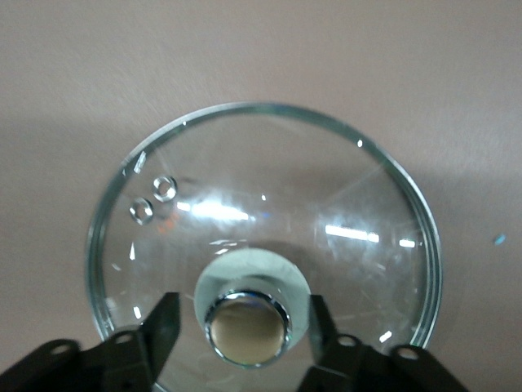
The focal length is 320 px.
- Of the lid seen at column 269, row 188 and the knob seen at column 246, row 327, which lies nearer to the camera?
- The knob is closest.
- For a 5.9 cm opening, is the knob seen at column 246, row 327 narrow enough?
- Yes.
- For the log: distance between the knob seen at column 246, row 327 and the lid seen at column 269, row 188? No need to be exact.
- It comes to 0.09 m.
